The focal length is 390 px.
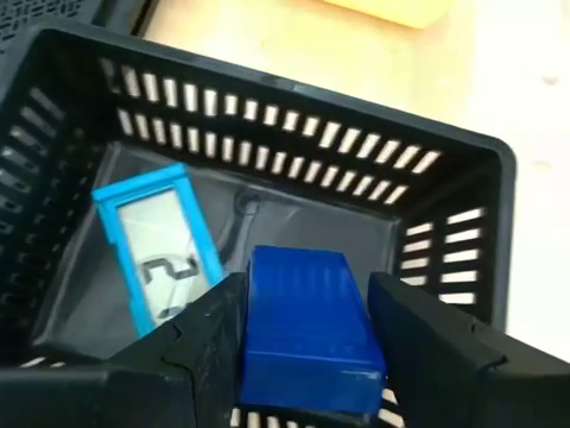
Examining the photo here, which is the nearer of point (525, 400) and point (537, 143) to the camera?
point (525, 400)

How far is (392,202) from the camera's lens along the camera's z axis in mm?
155

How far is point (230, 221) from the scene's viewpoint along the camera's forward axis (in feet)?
0.51

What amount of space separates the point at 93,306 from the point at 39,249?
28 mm

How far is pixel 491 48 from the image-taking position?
202 millimetres

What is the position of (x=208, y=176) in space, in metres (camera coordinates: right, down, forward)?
(-0.032, -0.015, 0.158)

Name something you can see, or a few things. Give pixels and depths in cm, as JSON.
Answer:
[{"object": "black tray", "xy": [457, 178], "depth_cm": 13.2}, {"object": "blue rectangular block", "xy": [305, 312], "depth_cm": 9.6}]

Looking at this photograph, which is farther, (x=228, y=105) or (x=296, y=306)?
(x=228, y=105)

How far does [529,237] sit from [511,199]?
71mm

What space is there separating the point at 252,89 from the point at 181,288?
7.1 cm

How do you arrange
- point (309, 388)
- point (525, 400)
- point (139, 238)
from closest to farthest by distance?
point (525, 400) < point (309, 388) < point (139, 238)

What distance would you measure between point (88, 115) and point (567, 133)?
21.7 centimetres

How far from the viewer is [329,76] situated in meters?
0.18

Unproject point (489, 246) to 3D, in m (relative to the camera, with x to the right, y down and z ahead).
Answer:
(0.061, 0.010, 0.117)

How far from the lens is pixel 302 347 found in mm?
88

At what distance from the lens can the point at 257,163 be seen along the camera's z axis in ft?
0.50

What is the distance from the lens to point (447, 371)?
2.68 inches

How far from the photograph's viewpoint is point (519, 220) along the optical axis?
177mm
